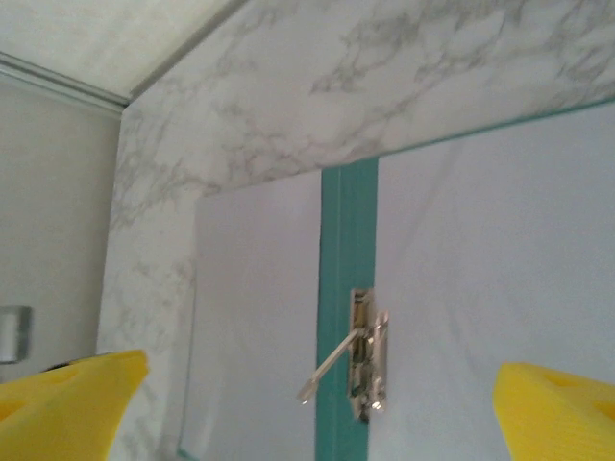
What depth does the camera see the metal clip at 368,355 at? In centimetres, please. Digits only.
28.1
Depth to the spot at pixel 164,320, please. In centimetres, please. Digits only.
52.3
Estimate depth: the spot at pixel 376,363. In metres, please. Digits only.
0.276
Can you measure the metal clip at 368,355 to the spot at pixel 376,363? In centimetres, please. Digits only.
0.8
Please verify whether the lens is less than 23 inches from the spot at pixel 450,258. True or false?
true
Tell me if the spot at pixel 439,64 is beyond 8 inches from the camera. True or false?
true
